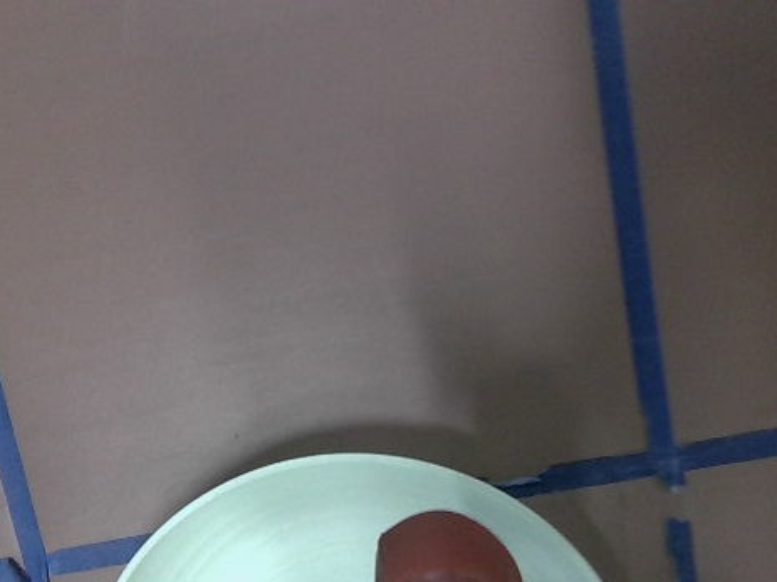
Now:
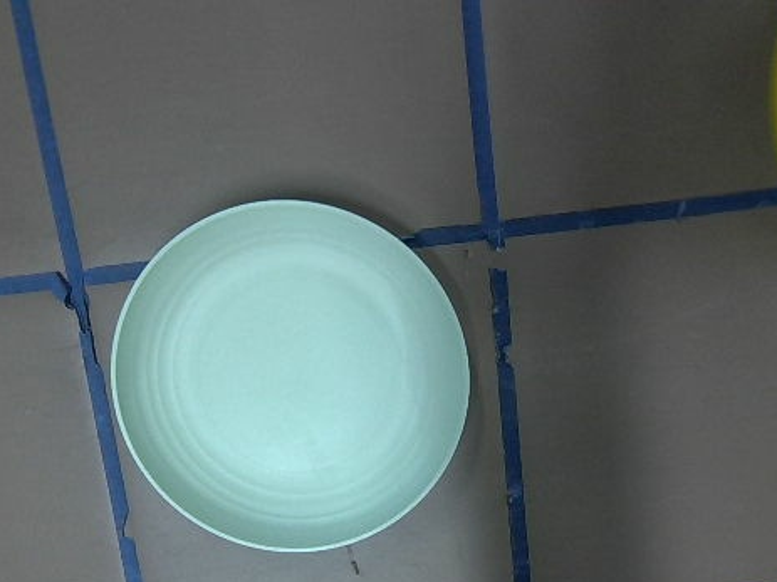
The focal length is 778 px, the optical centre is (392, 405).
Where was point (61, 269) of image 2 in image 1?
[14, 554]
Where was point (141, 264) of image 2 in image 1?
[131, 542]
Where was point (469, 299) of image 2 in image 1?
[633, 567]
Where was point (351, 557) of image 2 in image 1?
out of view
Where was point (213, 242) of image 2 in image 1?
[231, 514]
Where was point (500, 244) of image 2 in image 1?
[678, 480]
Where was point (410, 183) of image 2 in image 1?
[528, 399]
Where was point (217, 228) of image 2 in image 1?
[234, 497]
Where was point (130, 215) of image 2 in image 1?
[108, 472]
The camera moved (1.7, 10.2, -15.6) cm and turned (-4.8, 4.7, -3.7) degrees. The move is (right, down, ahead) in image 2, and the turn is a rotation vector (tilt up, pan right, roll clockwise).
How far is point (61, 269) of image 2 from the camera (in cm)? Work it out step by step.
In image 1: (14, 554)
Lens distortion: small
Corrected for the turn = (14, 554) rotated by (4.8, -4.7, 3.7) degrees = (-71, 465)
Parallax in y = 465 − 269 = 196 px
Pixels from centre = 465 − 405 = 60 px
Depth = (focal length × move down − pixels from centre × move ahead) / parallax = (778 × 10.2 − 60 × (-15.6)) / 196 = (7935.6 − (-936)) / 196 = 8871.6 / 196 = 45.3 cm
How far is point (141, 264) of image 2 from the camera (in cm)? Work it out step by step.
In image 1: (131, 542)
Lens distortion: small
Corrected for the turn = (131, 542) rotated by (4.8, -4.7, 3.7) degrees = (55, 459)
Parallax in y = 459 − 264 = 195 px
Pixels from centre = 459 − 405 = 54 px
Depth = (focal length × move down − pixels from centre × move ahead) / parallax = (778 × 10.2 − 54 × (-15.6)) / 195 = (7935.6 − (-842.4)) / 195 = 8778 / 195 = 45.0 cm
